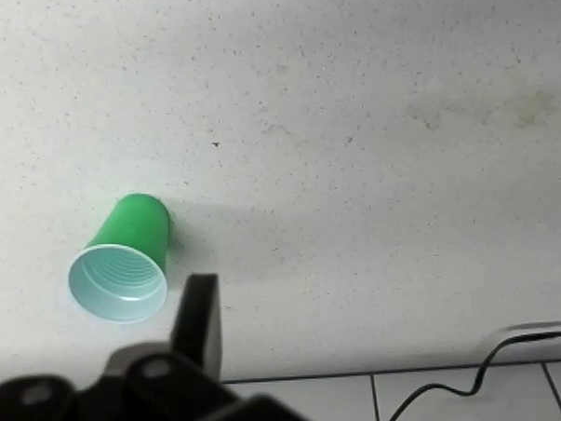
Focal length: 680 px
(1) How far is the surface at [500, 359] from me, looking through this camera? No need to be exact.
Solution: 81 cm
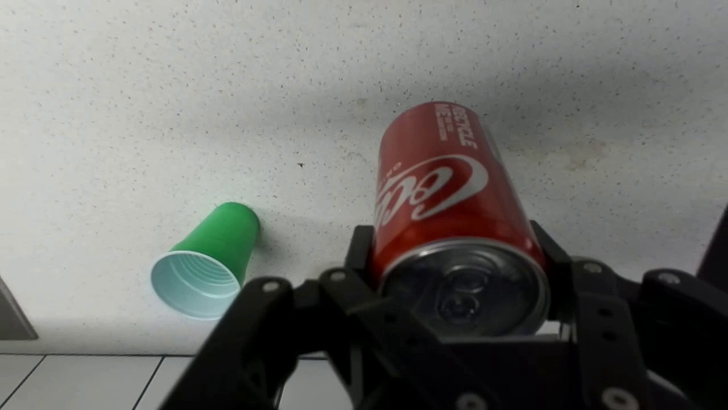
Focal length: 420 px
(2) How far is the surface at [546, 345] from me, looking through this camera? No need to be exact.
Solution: 9 cm
